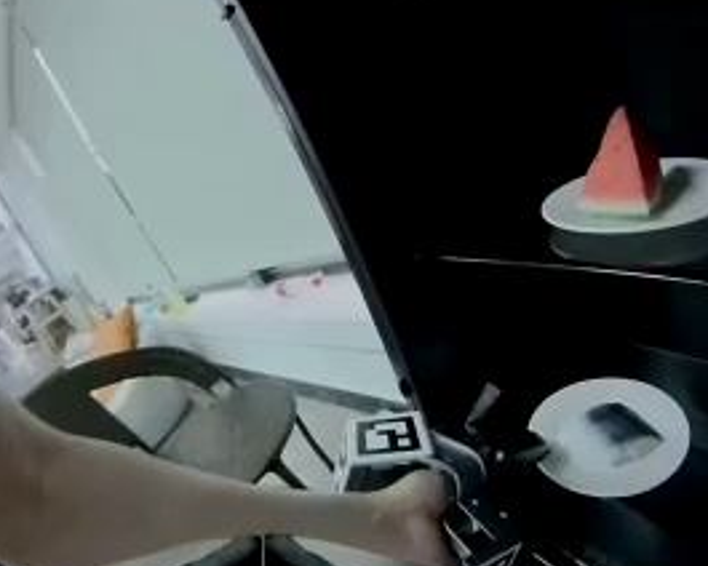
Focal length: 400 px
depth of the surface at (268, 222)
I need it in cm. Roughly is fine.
150cm, roughly.
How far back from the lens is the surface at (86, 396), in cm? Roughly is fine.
About 77cm.
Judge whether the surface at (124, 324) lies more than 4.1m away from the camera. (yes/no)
no
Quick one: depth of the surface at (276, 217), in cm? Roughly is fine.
Somewhere near 145cm.
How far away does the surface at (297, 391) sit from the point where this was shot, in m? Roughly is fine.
Around 1.56m.
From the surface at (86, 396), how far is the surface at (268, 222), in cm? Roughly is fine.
I'd say 93cm.
